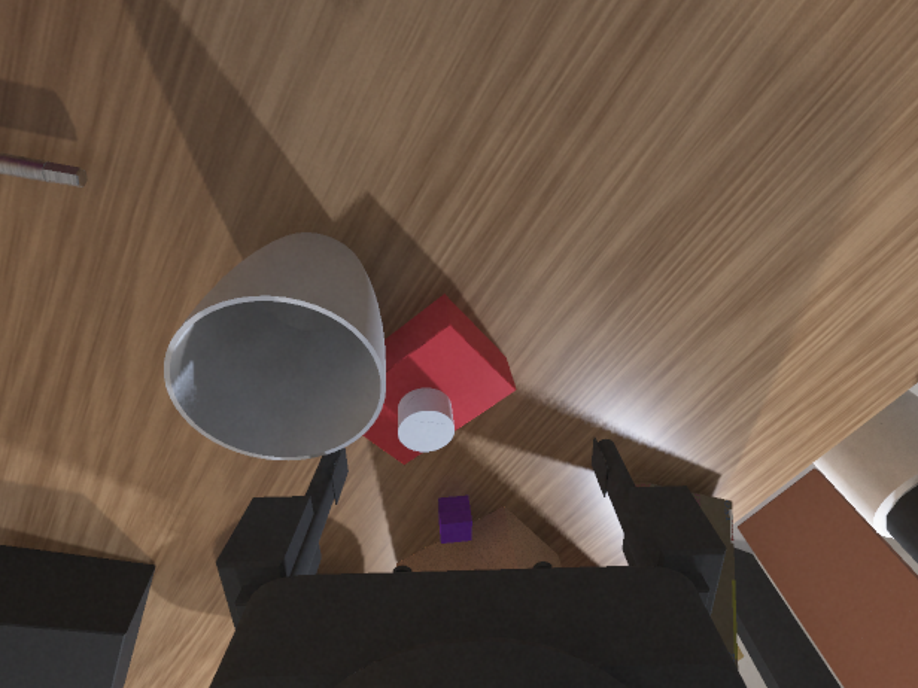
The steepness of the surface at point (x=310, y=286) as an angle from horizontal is 88°.
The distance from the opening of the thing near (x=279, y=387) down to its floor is 6.7 centimetres.
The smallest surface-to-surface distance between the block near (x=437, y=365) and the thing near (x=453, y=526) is 6.3 centimetres.
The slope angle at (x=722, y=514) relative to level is 51°.
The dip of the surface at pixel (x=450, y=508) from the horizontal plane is 90°.
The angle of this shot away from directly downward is 35°.
